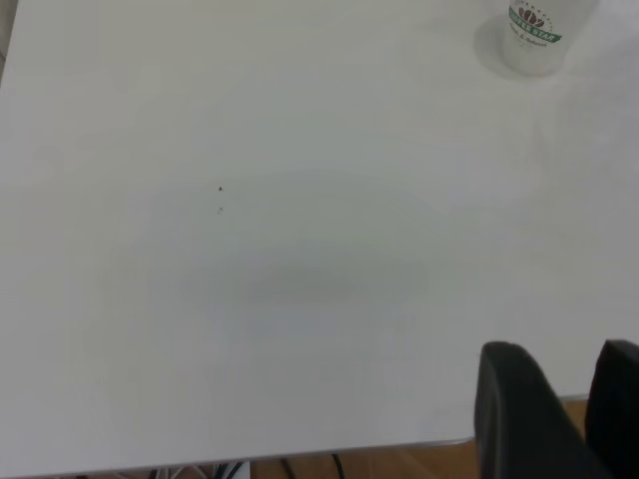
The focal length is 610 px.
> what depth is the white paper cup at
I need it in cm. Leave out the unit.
55.2
